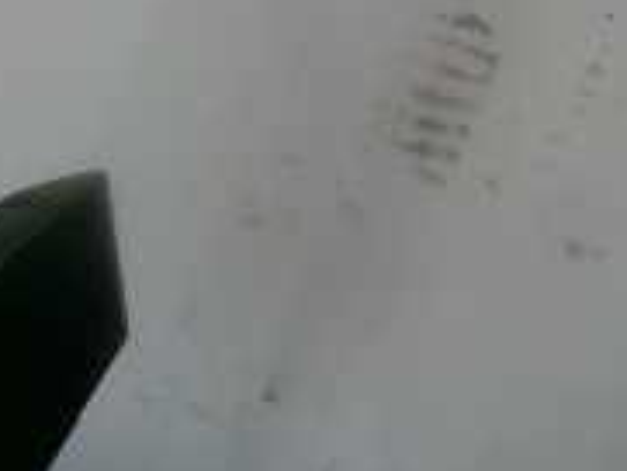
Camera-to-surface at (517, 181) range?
Approximately 306 millimeters.

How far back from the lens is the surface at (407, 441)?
Approximately 325 millimeters.

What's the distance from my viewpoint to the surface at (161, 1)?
Approximately 327 millimeters.

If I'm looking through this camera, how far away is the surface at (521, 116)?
Approximately 304 millimeters.

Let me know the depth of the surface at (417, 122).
Approximately 312 millimeters.

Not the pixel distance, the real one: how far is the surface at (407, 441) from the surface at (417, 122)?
Approximately 136 millimeters.

